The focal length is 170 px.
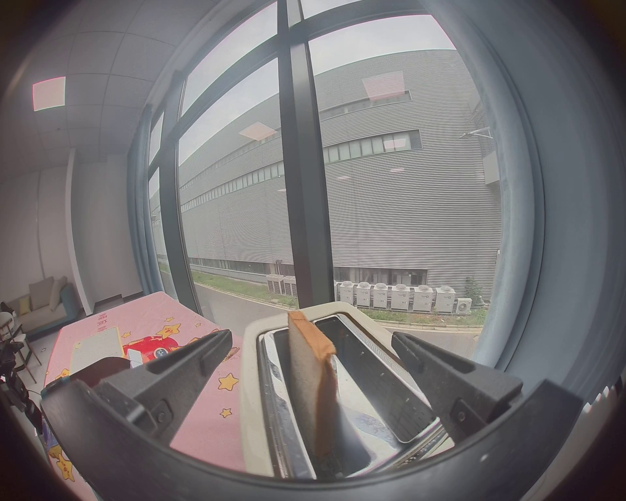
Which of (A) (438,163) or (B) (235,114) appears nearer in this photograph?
(A) (438,163)

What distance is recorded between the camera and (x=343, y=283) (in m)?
0.596

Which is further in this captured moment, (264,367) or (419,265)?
(419,265)

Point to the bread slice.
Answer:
[314,385]

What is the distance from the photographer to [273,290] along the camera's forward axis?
2.788ft

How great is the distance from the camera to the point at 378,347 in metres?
0.120

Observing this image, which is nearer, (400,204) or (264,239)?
(400,204)

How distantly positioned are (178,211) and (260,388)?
1757 millimetres

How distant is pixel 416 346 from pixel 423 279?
493 millimetres

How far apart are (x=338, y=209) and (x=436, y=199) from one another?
0.981ft

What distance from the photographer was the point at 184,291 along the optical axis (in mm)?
1353

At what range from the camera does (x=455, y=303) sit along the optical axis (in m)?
0.426

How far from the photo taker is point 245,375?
0.336ft

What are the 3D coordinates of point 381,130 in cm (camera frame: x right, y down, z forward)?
(21.4, -37.0, 43.7)

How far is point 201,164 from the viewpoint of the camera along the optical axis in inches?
39.04

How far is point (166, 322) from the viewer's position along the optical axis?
1.361 feet

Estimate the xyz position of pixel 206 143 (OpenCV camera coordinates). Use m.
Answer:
(-0.734, -0.741, 0.936)

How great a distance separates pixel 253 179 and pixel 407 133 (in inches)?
26.92
